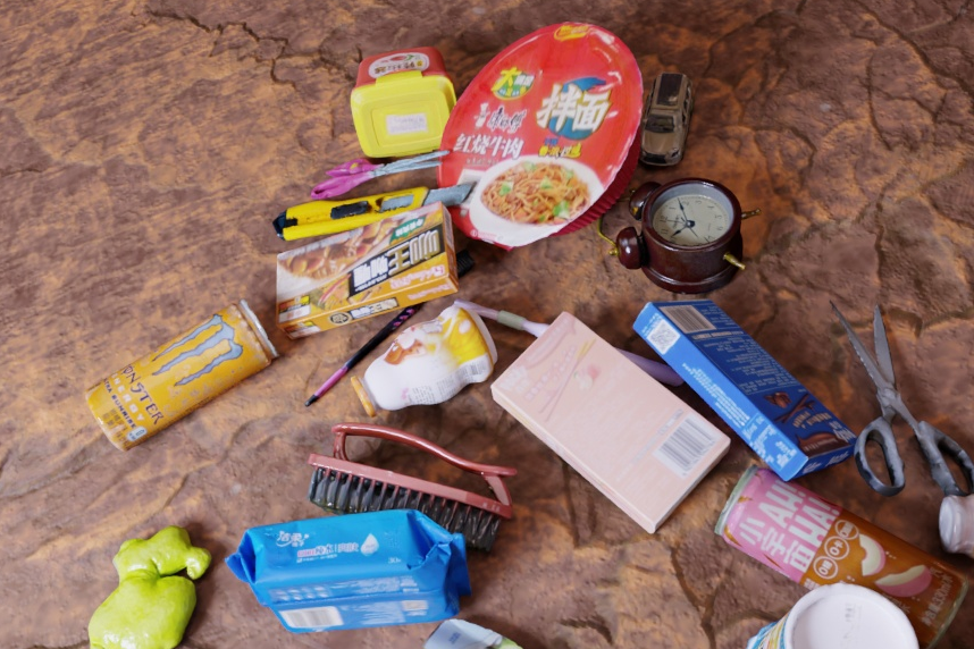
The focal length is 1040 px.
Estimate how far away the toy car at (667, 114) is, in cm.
89.8
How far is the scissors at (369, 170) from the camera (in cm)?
88.9
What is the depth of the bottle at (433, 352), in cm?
79.3
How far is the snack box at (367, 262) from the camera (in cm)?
84.8
